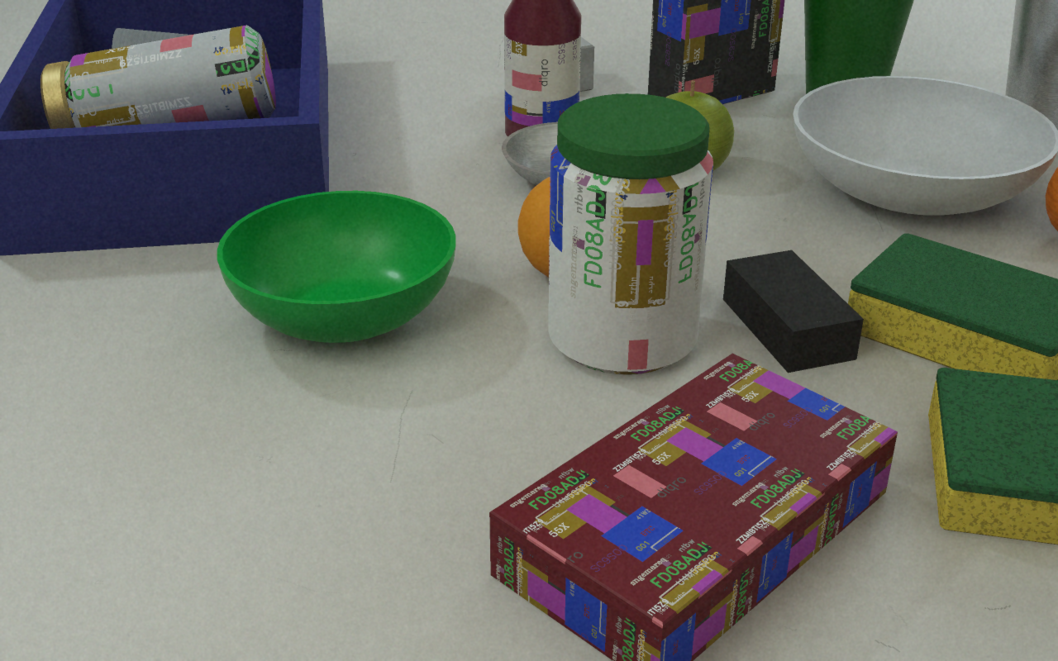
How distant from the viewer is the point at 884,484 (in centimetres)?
57.2

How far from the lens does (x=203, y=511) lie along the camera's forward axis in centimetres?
56.6

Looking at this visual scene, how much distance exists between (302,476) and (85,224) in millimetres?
272

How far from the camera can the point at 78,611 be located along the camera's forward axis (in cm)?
51.4

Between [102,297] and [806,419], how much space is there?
15.92 inches

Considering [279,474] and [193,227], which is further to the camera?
[193,227]

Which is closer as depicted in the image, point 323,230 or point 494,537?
point 494,537

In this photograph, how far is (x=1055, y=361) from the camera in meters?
0.630

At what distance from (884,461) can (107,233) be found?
1.563 ft

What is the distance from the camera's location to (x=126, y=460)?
597 mm

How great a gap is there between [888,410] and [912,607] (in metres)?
0.139

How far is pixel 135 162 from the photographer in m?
0.745

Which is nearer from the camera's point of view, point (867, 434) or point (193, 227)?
point (867, 434)

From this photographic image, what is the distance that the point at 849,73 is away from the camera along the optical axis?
3.077ft

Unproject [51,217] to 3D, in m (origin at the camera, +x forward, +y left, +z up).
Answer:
(0.756, 0.285, 0.067)

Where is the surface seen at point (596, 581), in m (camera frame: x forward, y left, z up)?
(0.478, -0.025, -0.095)

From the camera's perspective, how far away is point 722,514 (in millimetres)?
510
